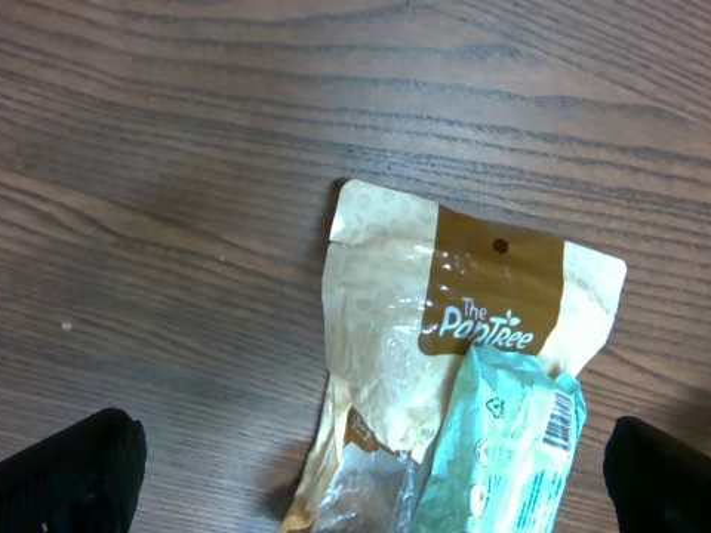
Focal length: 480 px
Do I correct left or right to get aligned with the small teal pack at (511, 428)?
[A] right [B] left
A
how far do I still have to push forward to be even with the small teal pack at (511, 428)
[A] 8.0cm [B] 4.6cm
A
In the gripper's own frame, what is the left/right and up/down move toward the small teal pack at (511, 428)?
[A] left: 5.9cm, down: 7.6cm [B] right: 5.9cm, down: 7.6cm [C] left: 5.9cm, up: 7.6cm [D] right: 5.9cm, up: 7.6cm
B
